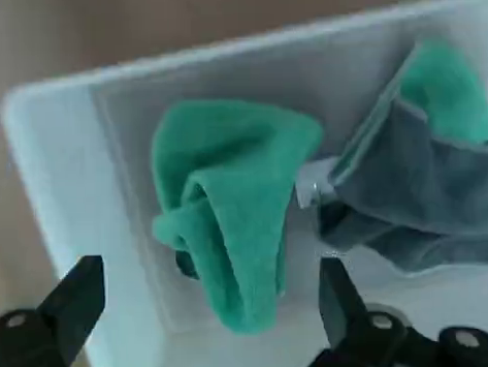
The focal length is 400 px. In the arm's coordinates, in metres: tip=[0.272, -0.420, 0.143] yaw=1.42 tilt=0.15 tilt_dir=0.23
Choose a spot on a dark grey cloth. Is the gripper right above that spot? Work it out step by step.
Dark grey cloth: pixel (430, 191)
Spot straight below the gripper: (215, 177)
Offset right in the picture: about 0.141 m
Offset up in the picture: about -0.015 m
Picture right, in the arm's axes = (cos(yaw), sin(yaw)) = (cos(1.42), sin(1.42)) = (0.150, 0.989)
Picture up, in the arm's axes = (-sin(yaw), cos(yaw)) = (-0.989, 0.150)
Move = offset right * picture right + offset up * picture up = 0.141 * (0.150, 0.989) + (-0.015) * (-0.989, 0.150) = (0.036, 0.137) m
New position = tip + move = (0.272, -0.420) + (0.036, 0.137) = (0.308, -0.283) m
Distance to move = sqrt(0.036^2 + 0.137^2) = 0.142 m
Lined up (within 0.02 m)? 0.142 >= 0.02, so no
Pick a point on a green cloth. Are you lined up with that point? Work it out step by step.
Green cloth: pixel (233, 203)
Spot straight below the gripper: (215, 177)
Offset right in the picture: about 0.010 m
Offset up in the picture: about -0.015 m
Picture right, in the arm's axes = (cos(yaw), sin(yaw)) = (cos(1.42), sin(1.42)) = (0.150, 0.989)
Picture up, in the arm's axes = (-sin(yaw), cos(yaw)) = (-0.989, 0.150)
Move = offset right * picture right + offset up * picture up = 0.010 * (0.150, 0.989) + (-0.015) * (-0.989, 0.150) = (0.016, 0.008) m
New position = tip + move = (0.272, -0.420) + (0.016, 0.008) = (0.288, -0.412) m
Distance to move = sqrt(0.016^2 + 0.008^2) = 0.018 m
Lined up (within 0.02 m)? 0.018 < 0.02, so yes
